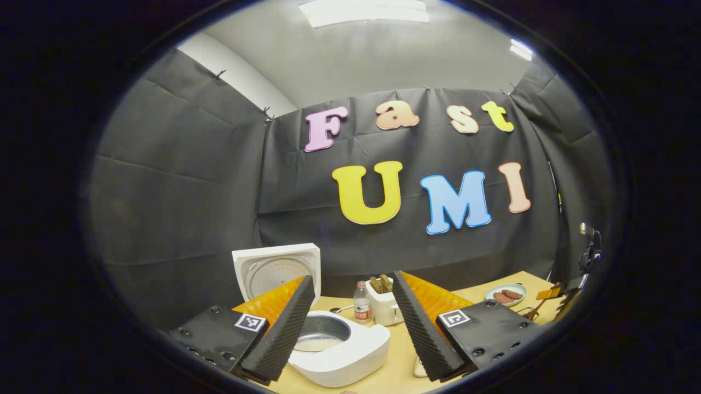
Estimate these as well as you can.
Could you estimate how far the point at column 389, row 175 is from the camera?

33.6in.

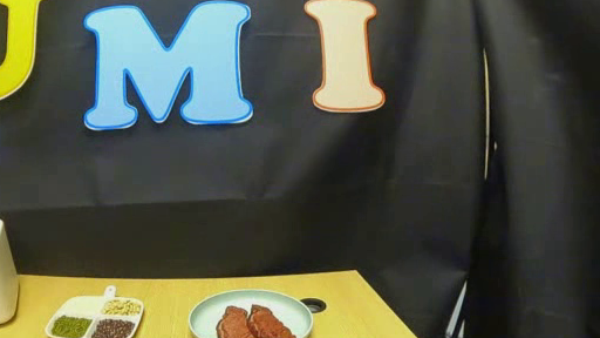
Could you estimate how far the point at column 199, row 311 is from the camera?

22.8in.

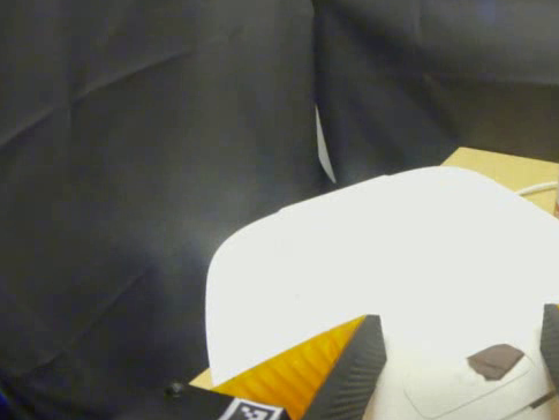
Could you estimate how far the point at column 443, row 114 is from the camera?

26.5in.

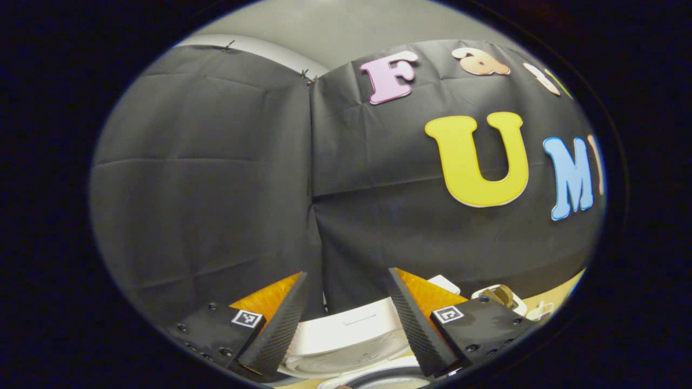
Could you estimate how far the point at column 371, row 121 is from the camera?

25.8in.

